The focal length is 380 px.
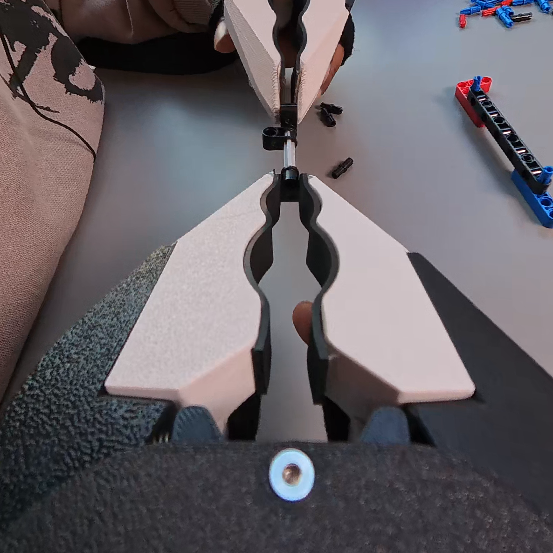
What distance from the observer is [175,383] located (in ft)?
0.228

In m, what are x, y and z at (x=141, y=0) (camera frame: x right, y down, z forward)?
(-0.103, -0.211, 0.257)

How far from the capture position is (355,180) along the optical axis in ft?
0.726

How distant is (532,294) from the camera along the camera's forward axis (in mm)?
171

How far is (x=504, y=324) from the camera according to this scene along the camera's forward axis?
0.554 feet

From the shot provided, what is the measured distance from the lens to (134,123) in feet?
0.949

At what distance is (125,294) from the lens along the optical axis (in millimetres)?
86

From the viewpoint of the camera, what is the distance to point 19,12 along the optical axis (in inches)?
8.90

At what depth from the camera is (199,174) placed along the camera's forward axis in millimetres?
250

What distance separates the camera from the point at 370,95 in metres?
0.253

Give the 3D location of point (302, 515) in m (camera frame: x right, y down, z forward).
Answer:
(0.004, 0.028, 0.052)

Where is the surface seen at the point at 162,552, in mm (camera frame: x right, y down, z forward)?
(-13, 30, 50)
